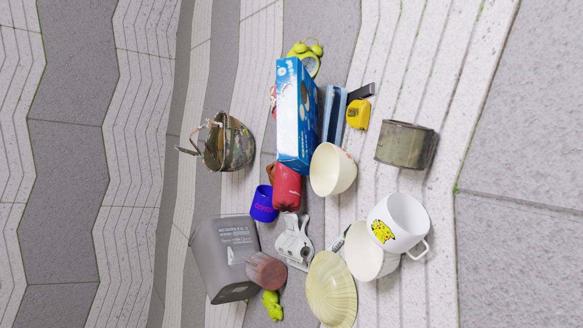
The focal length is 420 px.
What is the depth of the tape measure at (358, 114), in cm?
90.8
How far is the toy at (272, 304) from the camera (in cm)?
118.9
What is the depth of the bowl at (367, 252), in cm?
79.6
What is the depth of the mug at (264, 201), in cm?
124.1
